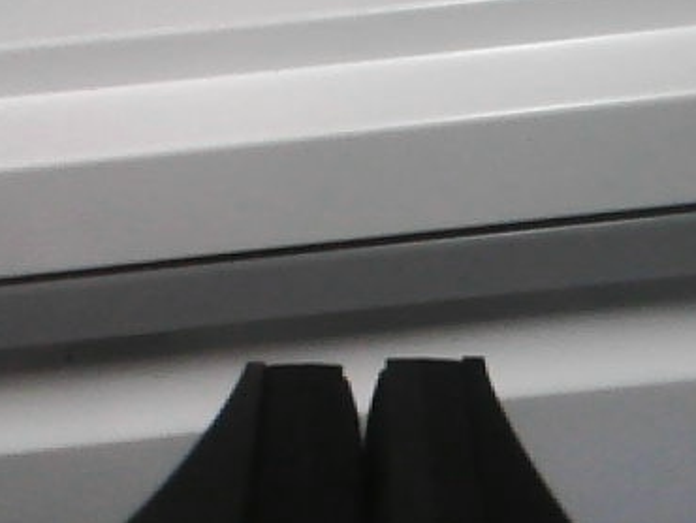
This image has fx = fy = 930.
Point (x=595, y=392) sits 20.0 cm from the camera.
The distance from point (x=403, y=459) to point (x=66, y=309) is 11.0 cm.
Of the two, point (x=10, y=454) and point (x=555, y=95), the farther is point (x=10, y=454).
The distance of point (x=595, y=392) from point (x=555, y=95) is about 7.0 cm.
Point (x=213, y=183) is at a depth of 16.4 cm.
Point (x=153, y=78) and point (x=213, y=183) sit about 2.7 cm from each other.
